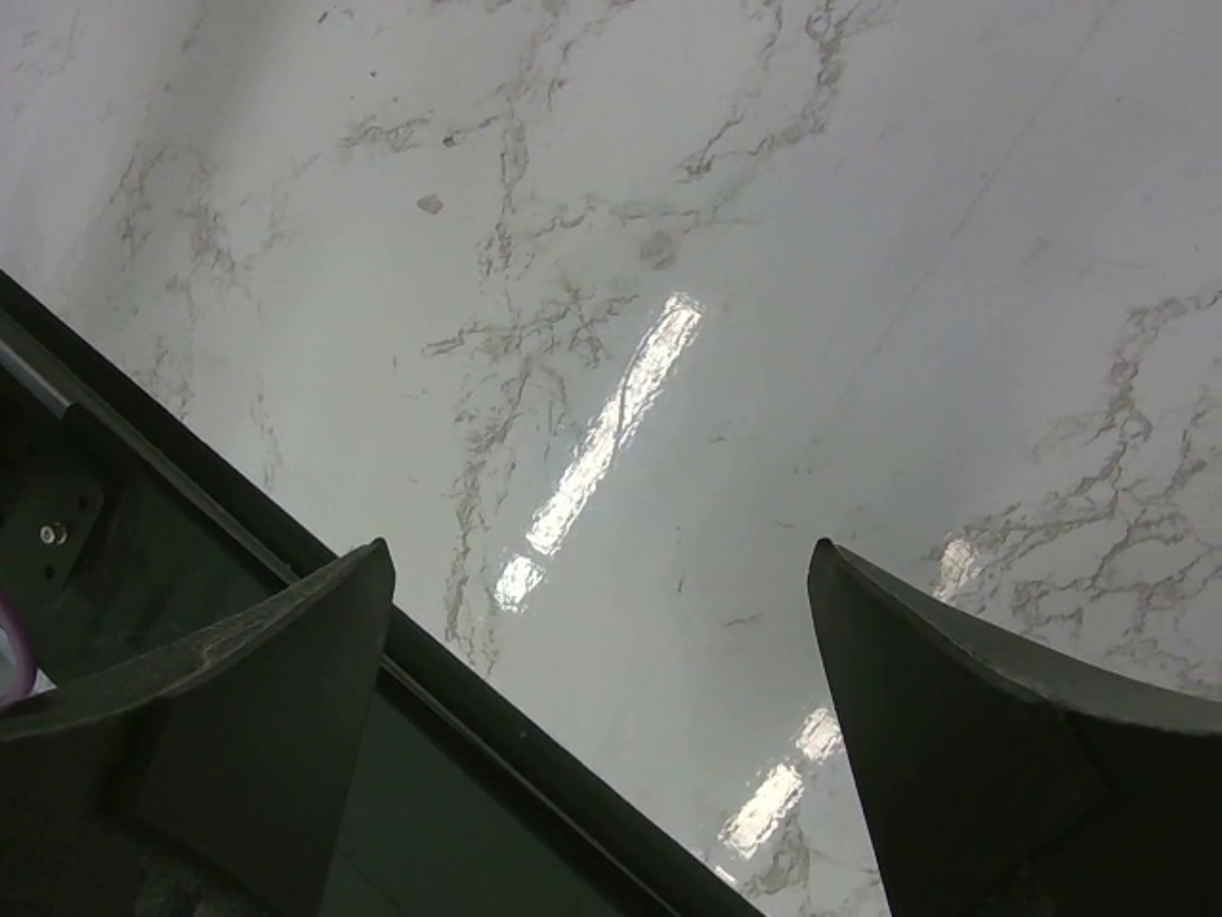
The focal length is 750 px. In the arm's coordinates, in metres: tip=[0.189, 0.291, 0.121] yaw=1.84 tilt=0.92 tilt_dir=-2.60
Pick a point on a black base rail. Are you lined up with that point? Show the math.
Black base rail: at (230, 574)
Spot straight below the gripper: (708, 522)
Offset right in the picture: about -0.209 m
Offset up in the picture: about -0.026 m
Picture right, in the arm's axes = (cos(yaw), sin(yaw)) = (cos(1.84), sin(1.84)) = (-0.266, 0.964)
Picture up, in the arm's axes = (-sin(yaw), cos(yaw)) = (-0.964, -0.266)
Move = offset right * picture right + offset up * picture up = -0.209 * (-0.266, 0.964) + (-0.026) * (-0.964, -0.266) = (0.081, -0.195) m
Goal = tip + move = (0.189, 0.291) + (0.081, -0.195) = (0.270, 0.096) m
Length of the move = sqrt(0.081^2 + (-0.195)^2) = 0.211 m
Lined up (within 0.02 m)? 0.211 >= 0.02, so no
